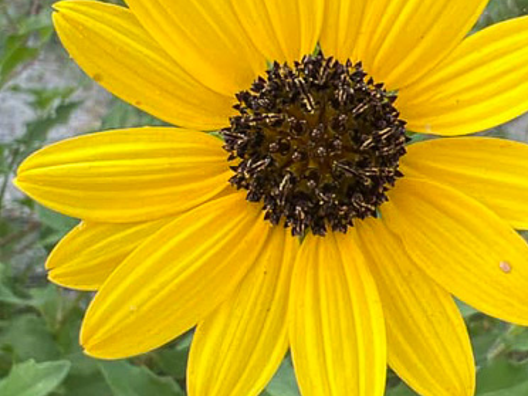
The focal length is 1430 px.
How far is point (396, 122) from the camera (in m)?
0.174
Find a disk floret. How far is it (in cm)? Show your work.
Location: (315, 144)
Edge pixels: (234, 115), (400, 175)
Apparent span = √((400 − 234)² + (175 − 115)²) = 177 px
Real span ≈ 2.2 cm
Depth = focal length × real span ÷ apparent span = 1430 × 2.2 ÷ 177 = 17.8 cm
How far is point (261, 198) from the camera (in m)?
0.174
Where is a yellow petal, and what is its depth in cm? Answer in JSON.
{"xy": [338, 341], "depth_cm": 16.9}
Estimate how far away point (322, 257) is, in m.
0.175
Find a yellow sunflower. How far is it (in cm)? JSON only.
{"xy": [314, 149], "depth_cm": 17.5}
